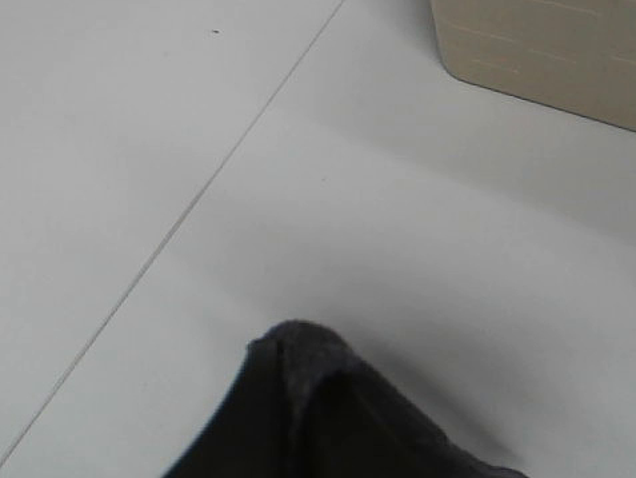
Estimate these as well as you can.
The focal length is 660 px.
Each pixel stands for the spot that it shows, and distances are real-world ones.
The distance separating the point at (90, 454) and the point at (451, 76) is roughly 40 cm.
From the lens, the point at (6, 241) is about 57 cm away.
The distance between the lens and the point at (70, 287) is 54 cm.
